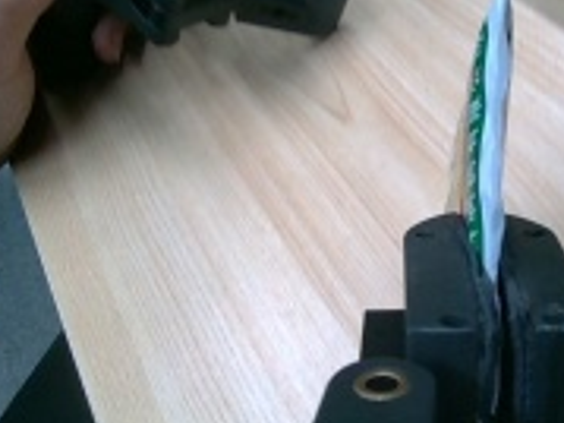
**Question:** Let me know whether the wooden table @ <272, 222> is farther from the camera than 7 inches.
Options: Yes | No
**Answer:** Yes

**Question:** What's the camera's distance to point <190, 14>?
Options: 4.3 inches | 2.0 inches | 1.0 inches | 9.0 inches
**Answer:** 9.0 inches

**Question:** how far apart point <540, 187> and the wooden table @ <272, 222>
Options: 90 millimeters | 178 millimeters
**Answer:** 90 millimeters

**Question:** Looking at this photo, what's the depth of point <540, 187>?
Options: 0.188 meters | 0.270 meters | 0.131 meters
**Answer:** 0.188 meters

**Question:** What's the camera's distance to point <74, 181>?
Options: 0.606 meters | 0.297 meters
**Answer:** 0.297 meters

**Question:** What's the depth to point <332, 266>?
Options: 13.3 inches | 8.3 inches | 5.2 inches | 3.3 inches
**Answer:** 8.3 inches

